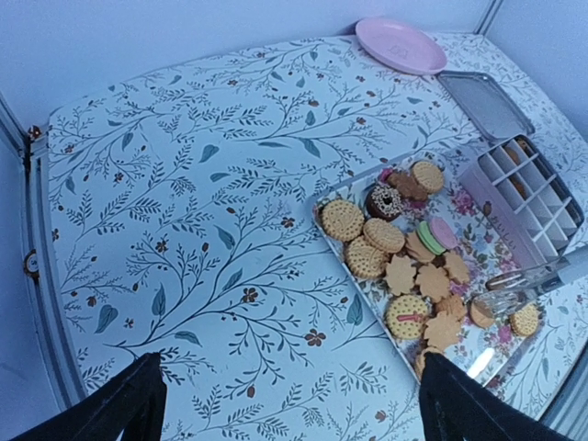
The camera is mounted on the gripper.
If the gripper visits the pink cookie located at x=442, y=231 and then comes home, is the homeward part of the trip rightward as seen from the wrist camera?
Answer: No
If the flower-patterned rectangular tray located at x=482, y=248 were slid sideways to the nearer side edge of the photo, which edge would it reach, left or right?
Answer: Right
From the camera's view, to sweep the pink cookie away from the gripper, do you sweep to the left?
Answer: No
